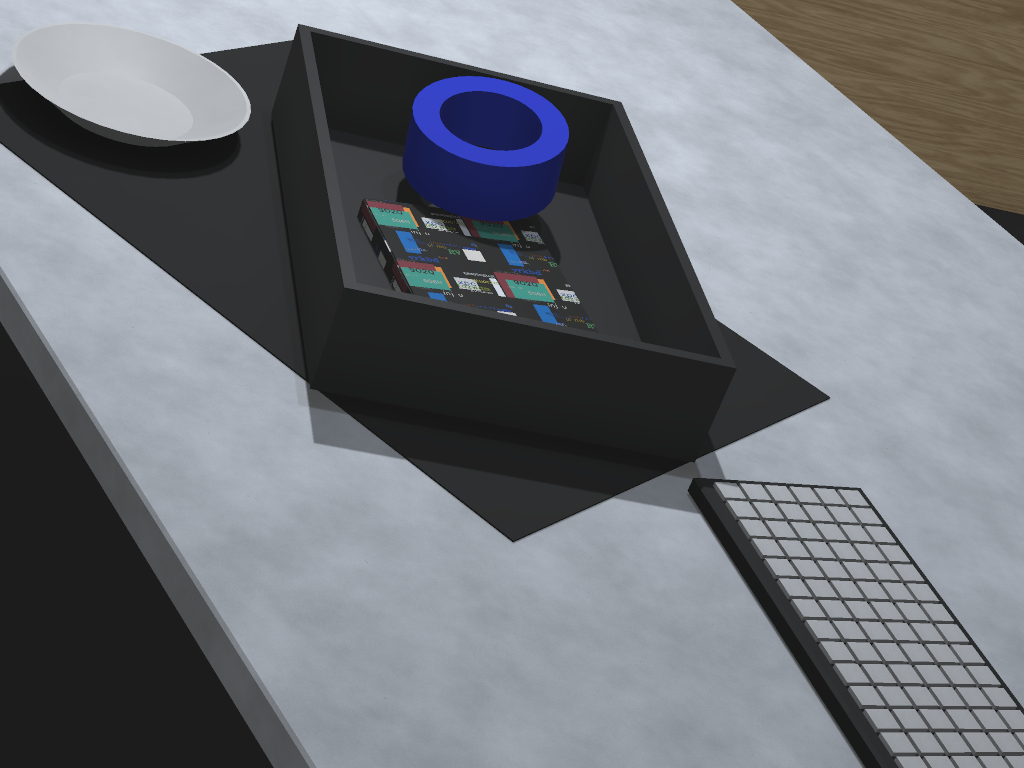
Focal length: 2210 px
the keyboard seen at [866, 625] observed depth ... 1.31 metres.
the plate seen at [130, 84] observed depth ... 1.62 metres.
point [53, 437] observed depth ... 2.84 metres.
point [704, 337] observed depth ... 1.44 metres.
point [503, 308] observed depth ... 1.49 metres.
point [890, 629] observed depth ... 1.32 metres.
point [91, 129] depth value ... 1.54 metres.
